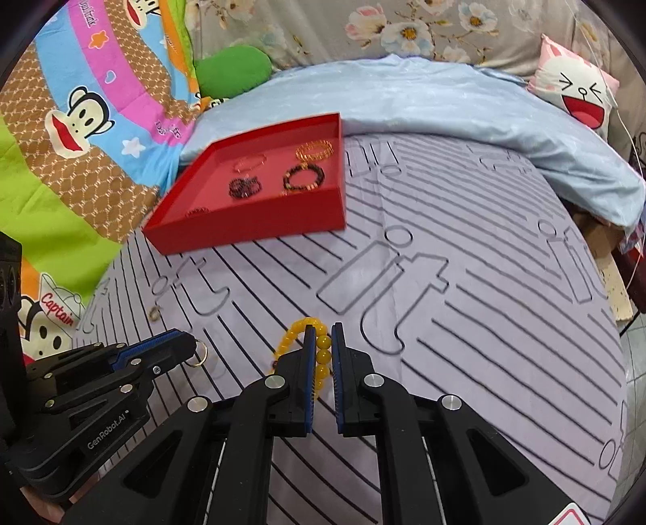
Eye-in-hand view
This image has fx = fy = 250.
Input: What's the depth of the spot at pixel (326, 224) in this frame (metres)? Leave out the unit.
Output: 0.233
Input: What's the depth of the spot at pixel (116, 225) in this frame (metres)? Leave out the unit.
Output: 0.363
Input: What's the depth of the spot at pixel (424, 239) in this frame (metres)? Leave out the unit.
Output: 0.214
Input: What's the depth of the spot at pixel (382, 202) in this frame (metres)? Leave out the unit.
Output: 0.255
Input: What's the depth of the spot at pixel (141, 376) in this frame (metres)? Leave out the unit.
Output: 0.094
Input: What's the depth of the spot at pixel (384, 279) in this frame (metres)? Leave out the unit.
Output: 0.197
